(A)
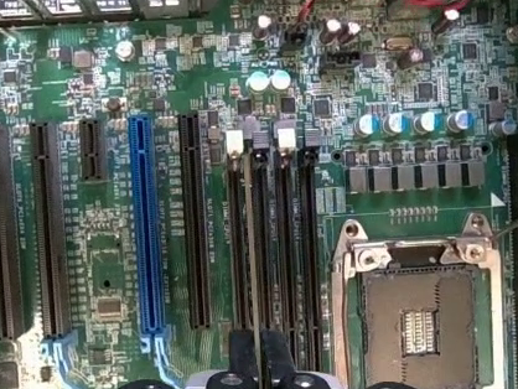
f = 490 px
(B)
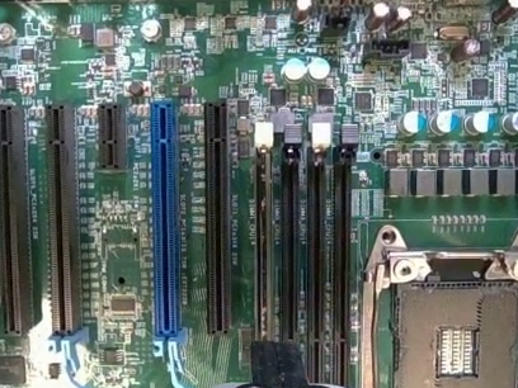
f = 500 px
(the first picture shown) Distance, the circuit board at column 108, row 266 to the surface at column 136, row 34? about 10.1cm
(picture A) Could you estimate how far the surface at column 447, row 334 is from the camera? about 22.2cm
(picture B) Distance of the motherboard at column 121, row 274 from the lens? about 20.1cm
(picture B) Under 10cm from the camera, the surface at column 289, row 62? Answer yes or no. no
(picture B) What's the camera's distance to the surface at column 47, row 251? about 19.7cm
